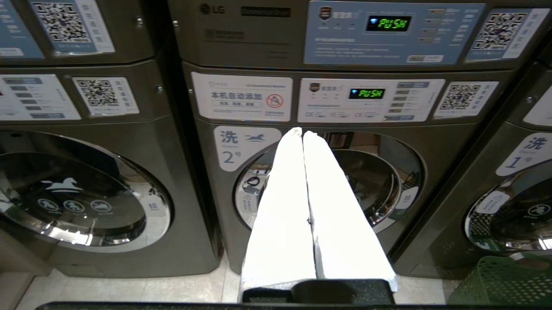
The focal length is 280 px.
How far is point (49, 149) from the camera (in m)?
0.664
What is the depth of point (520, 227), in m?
0.889
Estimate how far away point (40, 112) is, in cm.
57.8
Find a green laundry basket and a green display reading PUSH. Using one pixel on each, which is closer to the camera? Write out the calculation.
Green laundry basket: at (504, 279), depth ≈ 104.2 cm
Green display reading PUSH: at (366, 92), depth ≈ 55.3 cm
Depths: 55.3 < 104.2
Closer to the camera: green display reading PUSH
